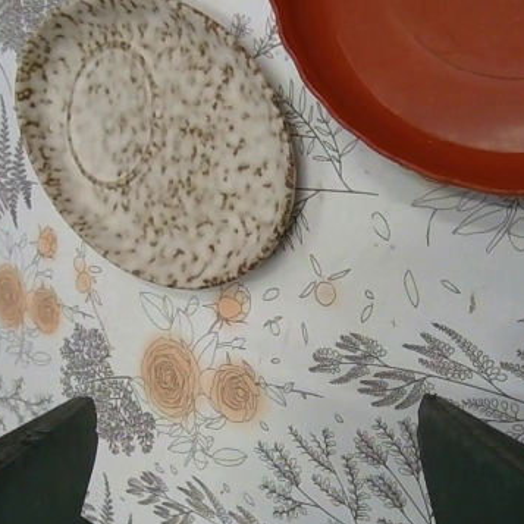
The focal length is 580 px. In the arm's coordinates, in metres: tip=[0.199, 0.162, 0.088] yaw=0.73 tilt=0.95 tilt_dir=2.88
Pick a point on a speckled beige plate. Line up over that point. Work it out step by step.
Speckled beige plate: pixel (159, 141)
Spot straight below the gripper: (388, 368)
Error right in the picture ≈ -0.108 m
Error up in the picture ≈ 0.092 m
Picture right, in the arm's axes = (cos(yaw), sin(yaw)) = (cos(0.73), sin(0.73)) = (0.745, 0.667)
Picture up, in the arm's axes = (-sin(yaw), cos(yaw)) = (-0.667, 0.745)
Move = error right × picture right + error up × picture up = -0.108 × (0.745, 0.667) + 0.092 × (-0.667, 0.745) = (-0.142, -0.003) m
New position = tip + move = (0.199, 0.162) + (-0.142, -0.003) = (0.057, 0.159) m
Distance to move = √((-0.142)² + (-0.003)²) = 0.142 m
Lined up already (within 0.02 m)? 0.142 ≥ 0.02, so no
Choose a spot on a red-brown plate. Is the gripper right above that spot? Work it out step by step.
Red-brown plate: pixel (511, 85)
Spot straight below the gripper: (388, 368)
Error right in the picture ≈ 0.040 m
Error up in the picture ≈ 0.091 m
Picture right, in the arm's axes = (cos(yaw), sin(yaw)) = (cos(0.73), sin(0.73)) = (0.745, 0.667)
Picture up, in the arm's axes = (-sin(yaw), cos(yaw)) = (-0.667, 0.745)
Move = error right × picture right + error up × picture up = 0.040 × (0.745, 0.667) + 0.091 × (-0.667, 0.745) = (-0.031, 0.094) m
New position = tip + move = (0.199, 0.162) + (-0.031, 0.094) = (0.168, 0.256) m
Distance to move = √((-0.031)² + 0.094²) = 0.099 m
Lined up (within 0.02 m)? 0.099 ≥ 0.02, so no
